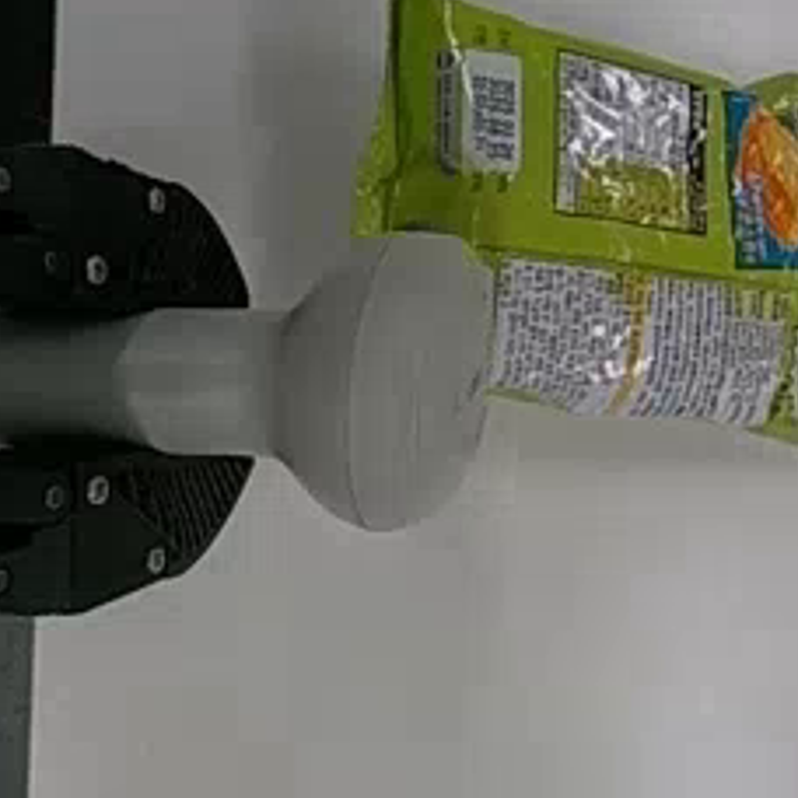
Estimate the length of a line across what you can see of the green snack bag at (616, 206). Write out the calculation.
Physical size ~ 13.3 cm
Edges: (583, 414), (640, 58)
Apparent size = sqrt((640 - 583)**2 + (414 - 58)**2) = 361 px
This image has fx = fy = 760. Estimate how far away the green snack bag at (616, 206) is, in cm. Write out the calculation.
Depth = focal length * physical size / apparent size = 760 * 13.3 / 361 = 28.0 cm
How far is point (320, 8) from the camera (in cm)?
28.5
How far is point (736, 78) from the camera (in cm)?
35.4
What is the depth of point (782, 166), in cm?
30.8
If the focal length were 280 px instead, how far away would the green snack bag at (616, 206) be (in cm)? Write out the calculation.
Depth = focal length * physical size / apparent size = 280 * 13.3 / 361 = 10.3 cm
